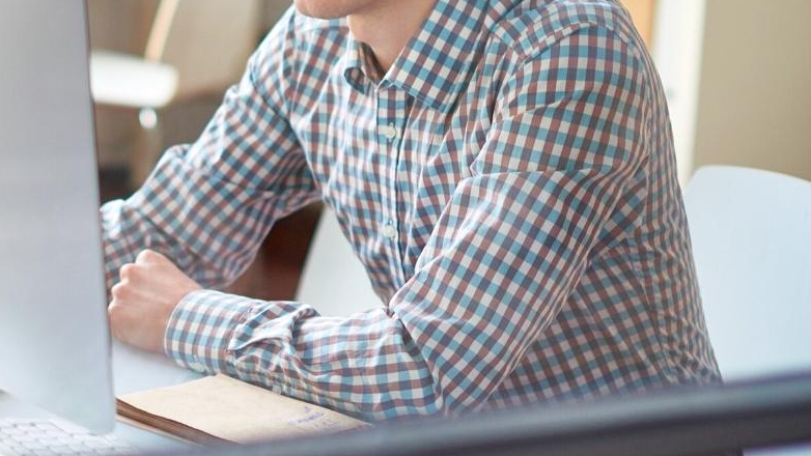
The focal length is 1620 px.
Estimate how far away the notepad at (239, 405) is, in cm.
122.3
